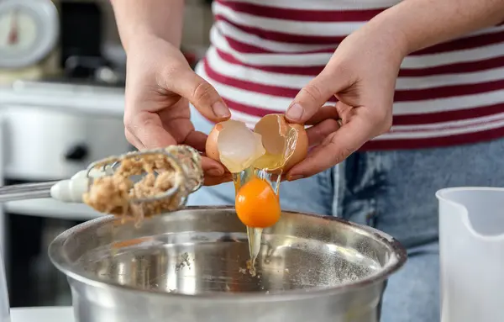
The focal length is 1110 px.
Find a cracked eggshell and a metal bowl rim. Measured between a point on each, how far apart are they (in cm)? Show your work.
Cracked eggshell: pixel (281, 137), depth: about 100.6 cm
Metal bowl rim: pixel (242, 297), depth: about 76.4 cm
Offset across the image: about 12.0 cm
Depth offset = 100.6 - 76.4 = 24.2 cm
Straight-line distance = sqrt(offset across the image^2 + depth offset^2) = sqrt(12.0^2 + 24.2^2) = 27.0 cm
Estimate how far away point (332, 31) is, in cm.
112.5
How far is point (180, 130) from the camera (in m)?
1.095
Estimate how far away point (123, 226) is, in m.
0.948
